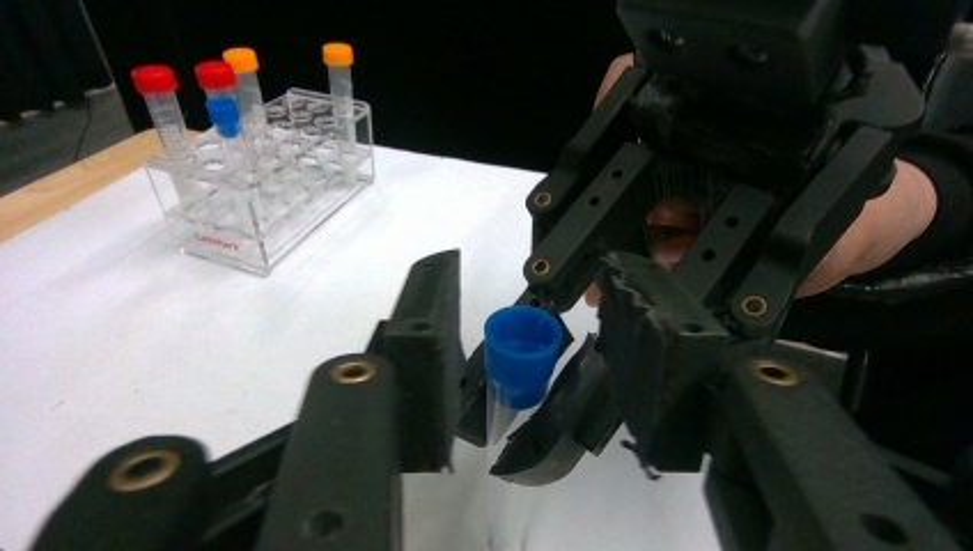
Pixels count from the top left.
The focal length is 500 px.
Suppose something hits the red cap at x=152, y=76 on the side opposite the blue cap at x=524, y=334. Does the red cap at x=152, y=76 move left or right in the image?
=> right
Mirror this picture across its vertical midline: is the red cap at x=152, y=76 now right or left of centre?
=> right
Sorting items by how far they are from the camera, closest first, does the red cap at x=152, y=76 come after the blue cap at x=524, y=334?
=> yes
